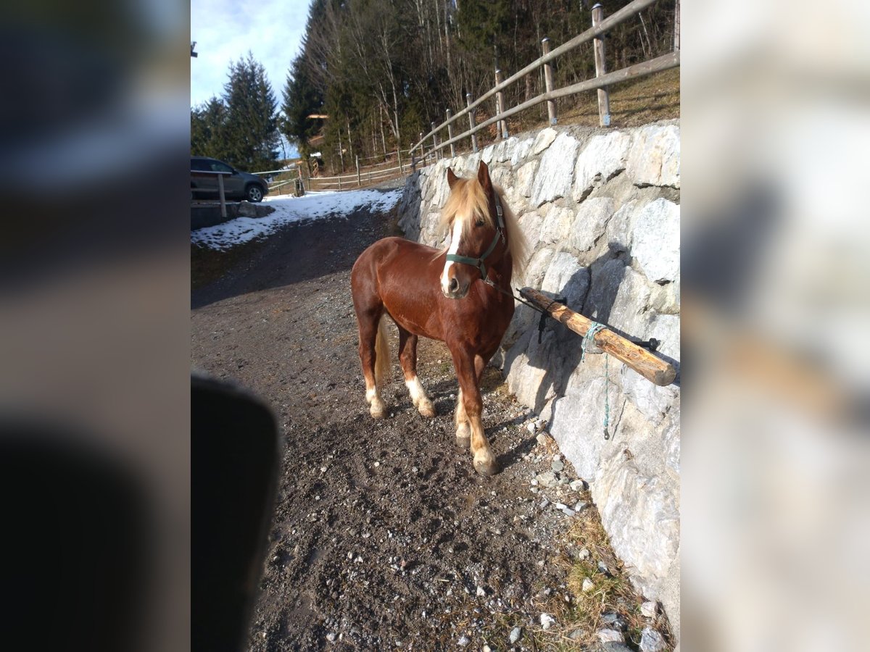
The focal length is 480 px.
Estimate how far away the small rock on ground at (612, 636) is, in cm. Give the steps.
Edges: (597, 636), (622, 634)
Physical size ≈ 9.9 cm
Size in pixels = √((622 - 597)² + (636 - 634)²) = 25 px
Depth = focal length × physical size / size in pixels = 480 × 9.9 / 25 = 190.1 cm
